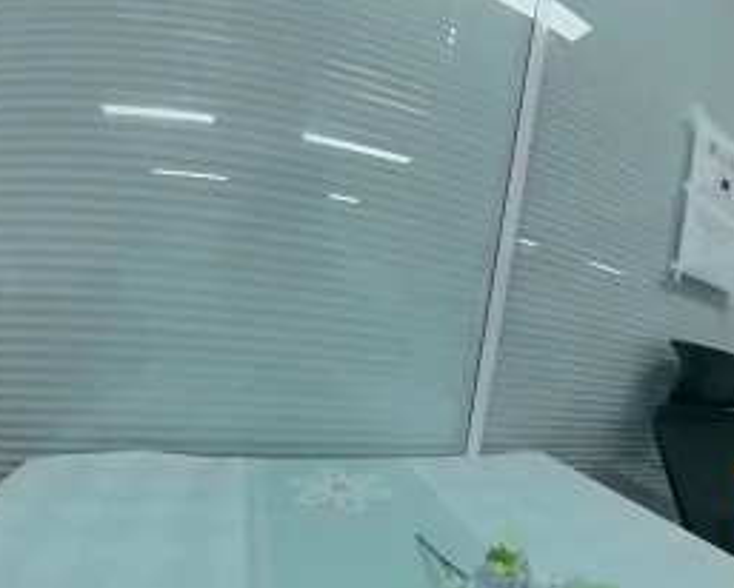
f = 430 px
Of point [552, 509] and point [609, 144], the more remote from the camera is point [609, 144].
In this photo, of point [107, 403] and point [578, 378], the one closer to the camera is point [107, 403].
Of point [81, 372] and point [718, 215], the one in front from the camera's view is point [81, 372].
Point [678, 409] sits 32 inches from the camera.
Straight-line distance, point [81, 372] to point [678, 409]: 48 inches.
